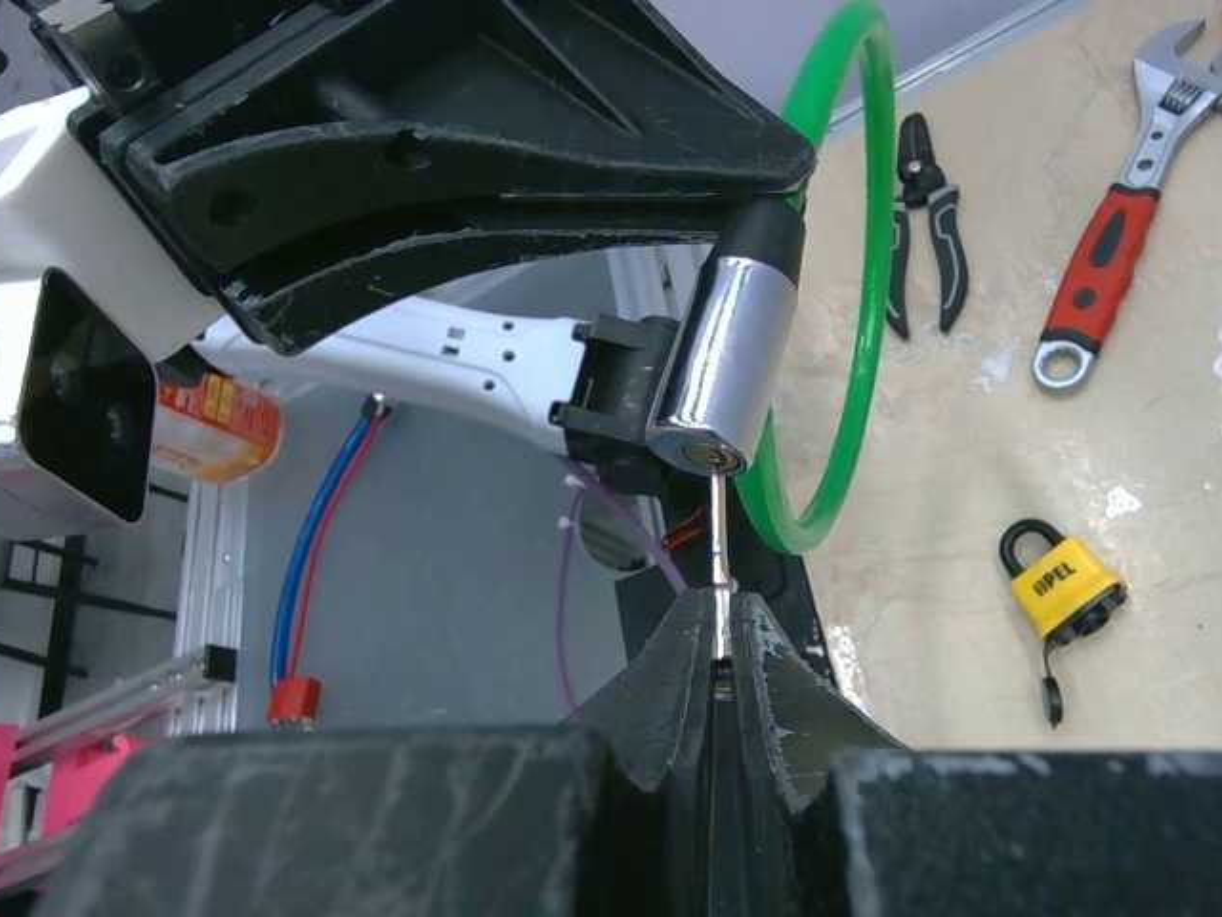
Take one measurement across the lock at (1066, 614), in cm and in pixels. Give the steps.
Actual size: about 4.5 cm
Endpoints: (1033, 625), (1125, 597)
Apparent size = sqrt((1125 - 1033)^2 + (625 - 597)^2) = 96 px
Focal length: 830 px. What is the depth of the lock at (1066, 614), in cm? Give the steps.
Depth = focal length * actual size / apparent size = 830 * 4.5 / 96 = 38.9 cm
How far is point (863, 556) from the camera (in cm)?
49.3
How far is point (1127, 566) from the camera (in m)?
0.428
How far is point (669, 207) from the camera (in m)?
0.178
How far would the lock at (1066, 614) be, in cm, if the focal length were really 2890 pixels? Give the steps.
Depth = focal length * actual size / apparent size = 2890 * 4.5 / 96 = 135.5 cm
